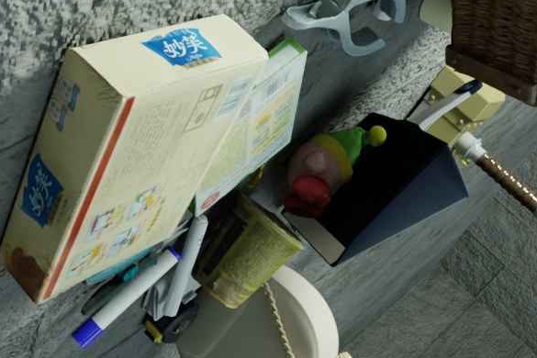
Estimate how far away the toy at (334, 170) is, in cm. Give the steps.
Opposite edges: (374, 125), (296, 215)
Real size across the view ~ 14.4 cm
Size in the image = sqrt((374 - 296)**2 + (215 - 125)**2) = 119 px
Focal length ~ 840 px
Depth = focal length * real size / size in the image = 840 * 14.4 / 119 = 101.6 cm
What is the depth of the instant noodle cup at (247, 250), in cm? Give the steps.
Opposite edges: (276, 214), (208, 293)
Real size across the view ~ 11.7 cm
Size in the image = sqrt((276 - 208)**2 + (293 - 214)**2) = 104 px
Depth = focal length * real size / size in the image = 840 * 11.7 / 104 = 94.5 cm
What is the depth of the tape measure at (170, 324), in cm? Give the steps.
Opposite edges: (143, 325), (198, 308)
Real size across the view ~ 7.2 cm
Size in the image = sqrt((198 - 143)**2 + (325 - 308)**2) = 58 px
Depth = focal length * real size / size in the image = 840 * 7.2 / 58 = 104.3 cm
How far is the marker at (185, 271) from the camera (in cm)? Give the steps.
Opposite edges: (202, 215), (167, 316)
Real size across the view ~ 11.9 cm
Size in the image = sqrt((202 - 167)**2 + (316 - 215)**2) = 107 px
Depth = focal length * real size / size in the image = 840 * 11.9 / 107 = 93.4 cm
